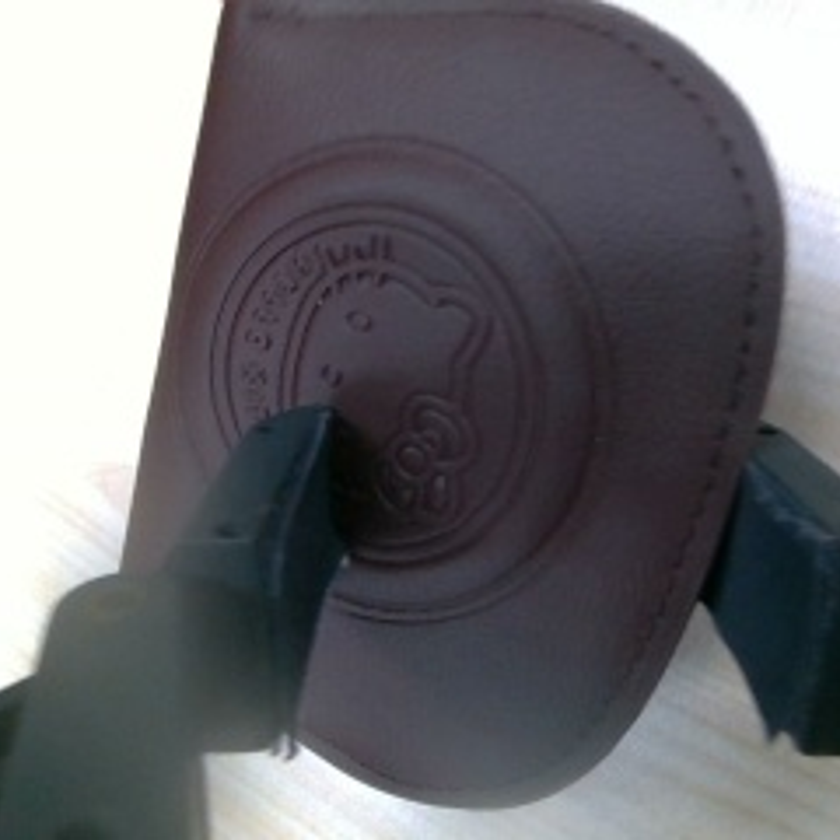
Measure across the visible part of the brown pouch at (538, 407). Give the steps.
True span ≈ 7.1 cm
Endpoints: (166, 341), (748, 445)
Span in pixels = √((748 - 166)² + (445 - 341)²) = 591 px
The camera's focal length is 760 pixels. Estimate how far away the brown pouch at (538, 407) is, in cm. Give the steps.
Distance from the camera = focal length × true span / span in pixels = 760 × 7.1 / 591 = 9.1 cm
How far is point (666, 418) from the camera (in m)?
0.09
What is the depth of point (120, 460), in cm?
15.2
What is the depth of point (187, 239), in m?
0.10
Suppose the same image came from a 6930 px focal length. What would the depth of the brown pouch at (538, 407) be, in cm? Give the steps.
Distance from the camera = focal length × true span / span in pixels = 6930 × 7.1 / 591 = 83.3 cm
